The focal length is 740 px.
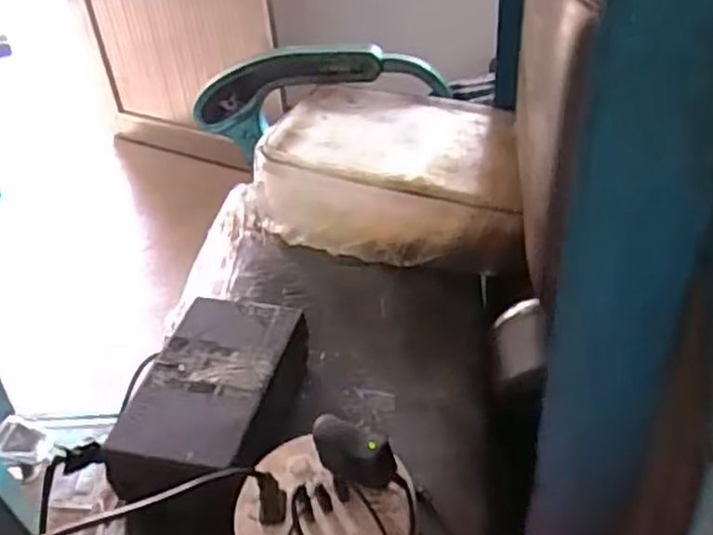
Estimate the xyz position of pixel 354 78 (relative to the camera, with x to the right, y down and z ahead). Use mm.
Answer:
(-2, -240, 940)

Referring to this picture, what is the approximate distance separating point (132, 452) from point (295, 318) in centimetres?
17.7

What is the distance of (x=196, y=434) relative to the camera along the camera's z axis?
579mm

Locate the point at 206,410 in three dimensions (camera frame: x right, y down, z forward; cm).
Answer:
(-12.0, 11.4, 59.2)

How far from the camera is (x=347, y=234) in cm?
80.1

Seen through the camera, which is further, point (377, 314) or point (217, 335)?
point (377, 314)

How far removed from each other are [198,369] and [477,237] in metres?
0.324

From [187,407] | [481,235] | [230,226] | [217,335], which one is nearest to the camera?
[187,407]

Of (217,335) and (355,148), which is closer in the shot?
(217,335)

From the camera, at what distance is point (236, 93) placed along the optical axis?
0.990 metres

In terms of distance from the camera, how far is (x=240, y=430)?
581mm

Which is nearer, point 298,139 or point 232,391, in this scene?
point 232,391

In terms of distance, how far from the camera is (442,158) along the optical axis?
0.810 meters

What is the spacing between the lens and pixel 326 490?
52.3 cm

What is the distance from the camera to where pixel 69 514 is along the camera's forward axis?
109.1 cm

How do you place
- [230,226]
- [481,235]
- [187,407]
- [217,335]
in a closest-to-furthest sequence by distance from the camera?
[187,407], [217,335], [481,235], [230,226]

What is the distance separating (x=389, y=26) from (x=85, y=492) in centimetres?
79.7

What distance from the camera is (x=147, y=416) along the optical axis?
59.7 centimetres

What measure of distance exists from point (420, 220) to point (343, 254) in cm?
9.9

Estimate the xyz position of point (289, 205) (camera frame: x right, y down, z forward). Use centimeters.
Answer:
(-7.6, -7.1, 83.9)

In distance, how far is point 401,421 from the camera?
2.169ft

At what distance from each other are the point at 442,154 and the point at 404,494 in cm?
41.4

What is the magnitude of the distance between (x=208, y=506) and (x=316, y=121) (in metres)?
0.434
